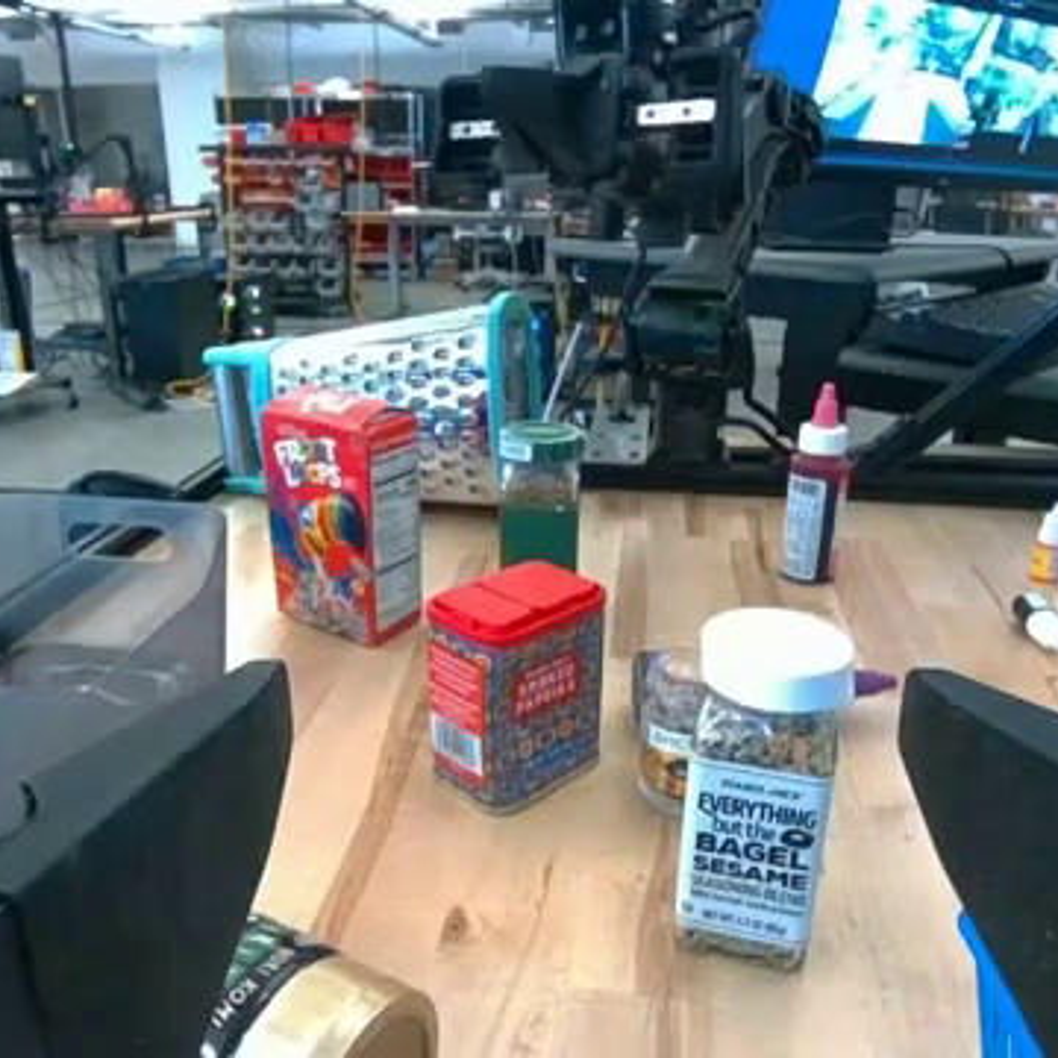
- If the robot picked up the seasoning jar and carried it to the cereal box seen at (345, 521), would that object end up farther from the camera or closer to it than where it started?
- farther
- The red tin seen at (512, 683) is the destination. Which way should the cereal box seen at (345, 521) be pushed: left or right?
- right
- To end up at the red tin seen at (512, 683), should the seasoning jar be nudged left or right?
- left
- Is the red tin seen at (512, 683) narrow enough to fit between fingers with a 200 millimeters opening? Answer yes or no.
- yes
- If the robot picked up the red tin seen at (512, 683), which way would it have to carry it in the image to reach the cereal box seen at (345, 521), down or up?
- up
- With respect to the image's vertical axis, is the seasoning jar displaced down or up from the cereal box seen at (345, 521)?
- down
